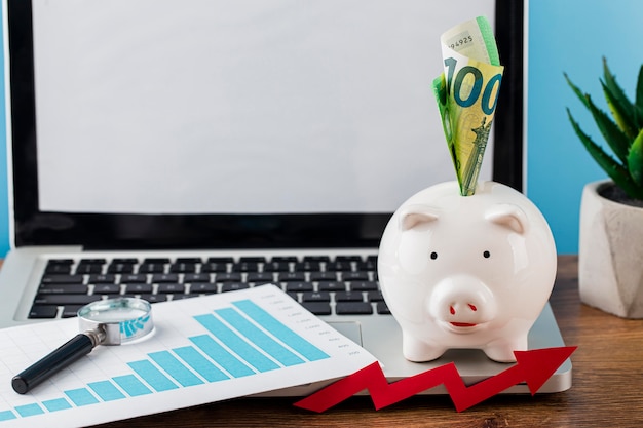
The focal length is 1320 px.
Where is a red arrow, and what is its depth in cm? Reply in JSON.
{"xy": [441, 375], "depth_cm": 74.1}
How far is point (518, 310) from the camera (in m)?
0.738
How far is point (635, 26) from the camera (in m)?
1.094
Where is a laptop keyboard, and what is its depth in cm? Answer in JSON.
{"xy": [211, 277], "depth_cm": 92.0}
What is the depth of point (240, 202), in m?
0.990
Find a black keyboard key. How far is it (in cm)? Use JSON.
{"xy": [64, 289], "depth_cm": 88.3}
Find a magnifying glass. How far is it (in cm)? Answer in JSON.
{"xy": [91, 336], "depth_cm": 76.7}
